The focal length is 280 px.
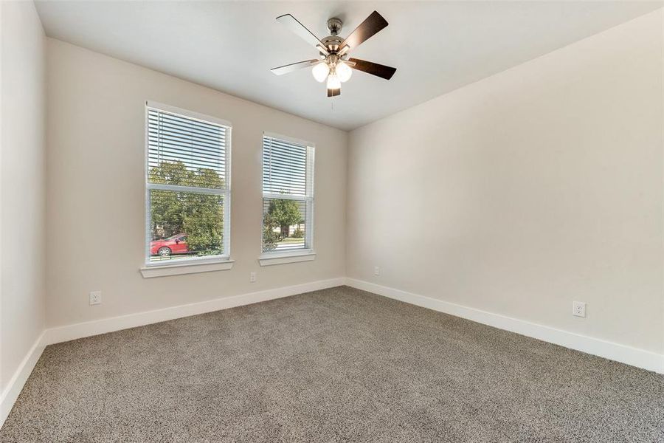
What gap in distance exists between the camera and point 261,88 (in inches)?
122

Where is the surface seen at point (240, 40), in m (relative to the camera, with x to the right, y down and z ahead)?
(-0.76, -1.49, 2.28)

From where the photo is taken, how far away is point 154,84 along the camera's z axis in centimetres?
277

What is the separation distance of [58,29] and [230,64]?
4.15 feet

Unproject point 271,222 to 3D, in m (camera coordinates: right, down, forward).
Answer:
(-0.82, 0.02, 3.76)

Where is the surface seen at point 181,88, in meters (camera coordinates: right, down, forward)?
(-1.60, -1.41, 2.93)

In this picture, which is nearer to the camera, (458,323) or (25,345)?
(25,345)

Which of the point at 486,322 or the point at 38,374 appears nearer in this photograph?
the point at 38,374

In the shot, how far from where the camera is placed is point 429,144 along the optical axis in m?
3.41

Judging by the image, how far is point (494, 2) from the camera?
187 cm

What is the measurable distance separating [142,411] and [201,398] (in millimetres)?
297

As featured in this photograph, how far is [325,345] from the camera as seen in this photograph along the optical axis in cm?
236

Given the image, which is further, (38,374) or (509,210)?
(509,210)

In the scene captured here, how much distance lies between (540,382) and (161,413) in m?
2.34

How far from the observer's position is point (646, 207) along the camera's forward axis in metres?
2.03

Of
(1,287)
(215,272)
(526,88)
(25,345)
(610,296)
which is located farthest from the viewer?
(215,272)

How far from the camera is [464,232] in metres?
3.07

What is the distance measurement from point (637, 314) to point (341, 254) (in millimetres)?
3264

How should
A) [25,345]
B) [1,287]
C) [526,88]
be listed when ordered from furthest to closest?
[526,88] → [25,345] → [1,287]

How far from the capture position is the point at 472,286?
3002 mm

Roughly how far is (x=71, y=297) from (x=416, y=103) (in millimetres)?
4096

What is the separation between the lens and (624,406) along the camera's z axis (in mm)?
1618

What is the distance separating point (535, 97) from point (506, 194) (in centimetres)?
91
